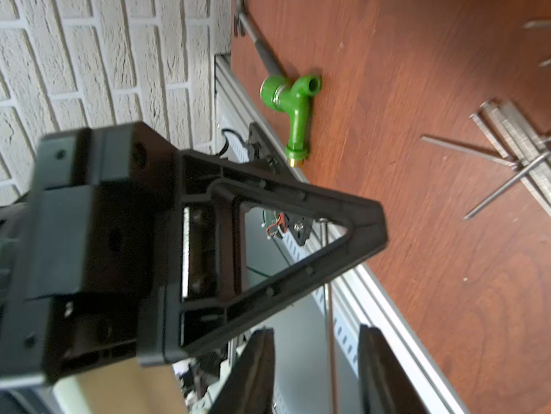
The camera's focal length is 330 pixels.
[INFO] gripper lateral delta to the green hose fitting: 4 cm left.
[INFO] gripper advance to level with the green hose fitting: 29 cm.
